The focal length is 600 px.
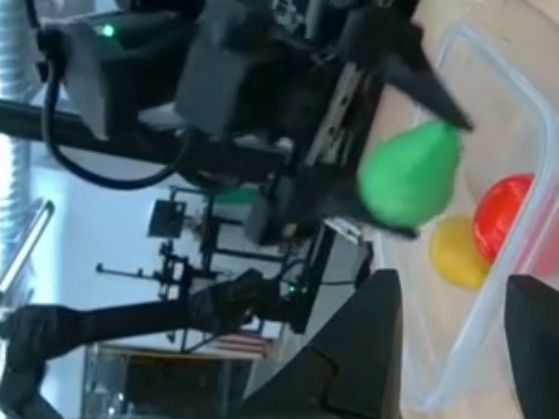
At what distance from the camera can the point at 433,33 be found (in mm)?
587

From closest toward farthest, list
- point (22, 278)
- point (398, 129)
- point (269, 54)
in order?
1. point (269, 54)
2. point (398, 129)
3. point (22, 278)

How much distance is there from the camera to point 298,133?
352 mm

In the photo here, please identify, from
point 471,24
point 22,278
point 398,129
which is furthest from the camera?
point 22,278

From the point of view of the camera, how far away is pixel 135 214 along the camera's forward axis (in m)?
4.852

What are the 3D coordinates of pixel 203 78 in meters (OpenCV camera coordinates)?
(-0.038, -0.068, 0.319)

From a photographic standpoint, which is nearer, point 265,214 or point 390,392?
point 390,392

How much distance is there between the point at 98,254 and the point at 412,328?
15.235ft

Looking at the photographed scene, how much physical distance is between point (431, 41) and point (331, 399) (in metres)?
0.574

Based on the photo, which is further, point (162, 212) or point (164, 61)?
point (162, 212)

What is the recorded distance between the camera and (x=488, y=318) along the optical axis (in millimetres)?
247

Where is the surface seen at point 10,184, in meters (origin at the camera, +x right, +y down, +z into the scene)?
(-1.786, -0.172, 4.405)

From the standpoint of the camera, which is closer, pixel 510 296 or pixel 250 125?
pixel 510 296

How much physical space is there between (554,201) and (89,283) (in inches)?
195.56

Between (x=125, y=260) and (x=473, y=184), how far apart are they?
468.5cm

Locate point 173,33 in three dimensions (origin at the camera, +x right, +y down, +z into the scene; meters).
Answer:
(-0.057, -0.099, 0.347)

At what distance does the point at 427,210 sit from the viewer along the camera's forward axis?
29.7 centimetres

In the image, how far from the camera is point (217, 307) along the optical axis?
3.051 feet

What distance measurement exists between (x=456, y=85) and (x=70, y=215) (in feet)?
15.248

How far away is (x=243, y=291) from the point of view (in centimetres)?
93.8

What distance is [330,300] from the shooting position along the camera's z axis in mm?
930

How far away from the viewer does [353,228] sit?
73.0cm

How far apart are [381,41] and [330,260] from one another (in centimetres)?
60.8
